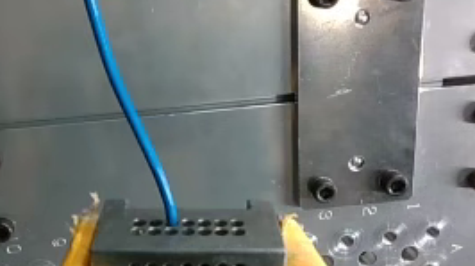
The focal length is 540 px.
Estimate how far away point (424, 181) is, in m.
0.24
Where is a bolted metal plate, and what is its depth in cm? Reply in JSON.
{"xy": [359, 27], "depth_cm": 21.2}
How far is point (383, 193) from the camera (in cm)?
23.6
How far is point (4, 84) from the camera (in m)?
0.21
